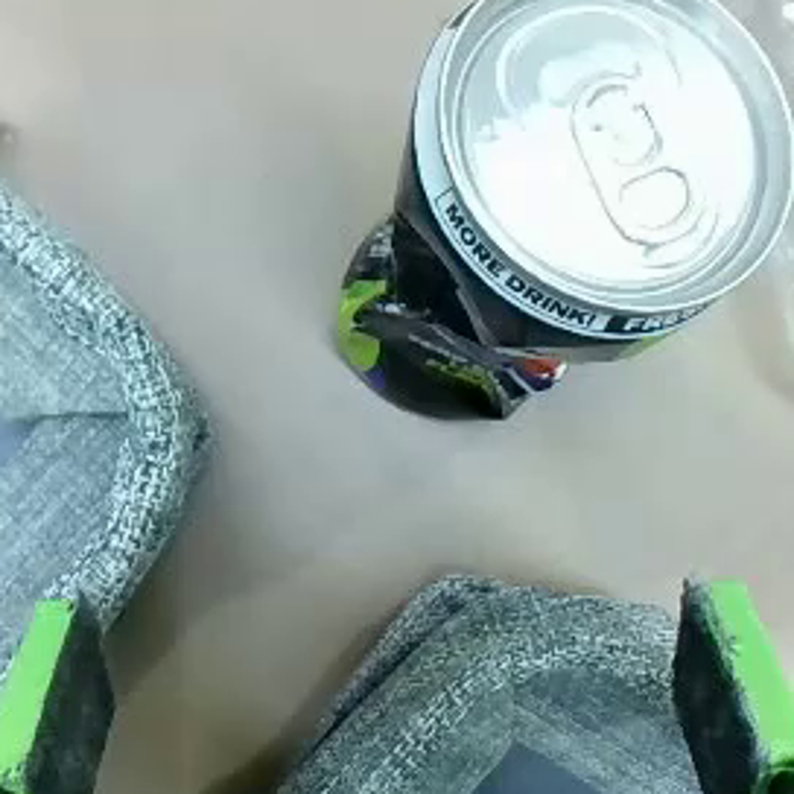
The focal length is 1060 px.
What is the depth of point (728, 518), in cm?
27.1
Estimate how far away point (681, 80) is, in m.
0.145
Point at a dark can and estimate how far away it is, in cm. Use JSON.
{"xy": [599, 173], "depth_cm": 14.1}
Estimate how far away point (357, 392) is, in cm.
26.1
